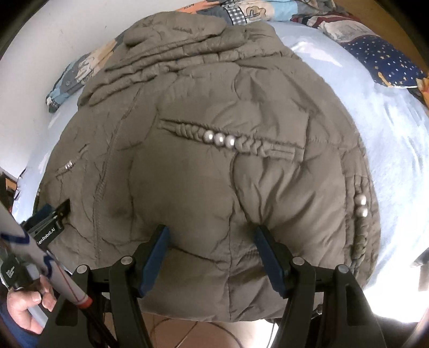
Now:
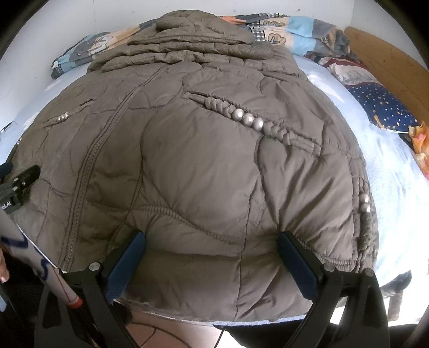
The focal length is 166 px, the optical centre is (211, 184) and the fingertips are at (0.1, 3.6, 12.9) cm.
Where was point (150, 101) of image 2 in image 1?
[131, 138]
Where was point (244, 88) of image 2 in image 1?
[214, 99]
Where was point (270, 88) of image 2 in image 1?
[246, 84]
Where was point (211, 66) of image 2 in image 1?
[185, 74]
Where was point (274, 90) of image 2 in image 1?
[250, 85]
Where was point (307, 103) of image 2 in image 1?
[289, 92]
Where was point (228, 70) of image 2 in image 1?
[201, 74]
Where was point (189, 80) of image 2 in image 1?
[163, 102]
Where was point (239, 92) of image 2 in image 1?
[208, 107]
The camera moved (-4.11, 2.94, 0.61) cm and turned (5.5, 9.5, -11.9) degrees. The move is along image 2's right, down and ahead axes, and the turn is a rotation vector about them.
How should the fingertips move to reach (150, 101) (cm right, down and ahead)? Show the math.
In image 1: (131, 138)
Lens distortion: noticeable, but triangulation still works here
Corrected for the turn = (131, 138) rotated by (-5.5, -9.5, 11.9) degrees = (108, 132)
Parallax in x = 108 - 150 = -42 px
Pixels from centre = 108 - 211 = -103 px
Depth = (focal length * move right - pixels from centre * move ahead) / parallax = (166 * (-4.11) - (-103) * 0.61) / (-42) = (-682.26 - (-62.83)) / (-42) = -619.43 / (-42) = 14.7 cm
Right of the camera: about -6.3 cm
Down from the camera: about -8.7 cm
Offset = (right, down, depth) - fingertips = (-6.3, -8.7, 14.7) - (0.1, 3.6, 12.9) = (-6.4, -12.3, 1.8) cm
If I closed now, would that point be between the fingertips? no
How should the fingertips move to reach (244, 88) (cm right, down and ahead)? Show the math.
In image 1: (214, 99)
Lens distortion: too large to triangulate
Depth: about 15.8 cm
Right of the camera: about 3.6 cm
Down from the camera: about -10.6 cm
Offset = (right, down, depth) - fingertips = (3.6, -10.6, 15.8) - (0.1, 3.6, 12.9) = (3.5, -14.2, 2.9) cm
If I closed now, would that point be between the fingertips? no
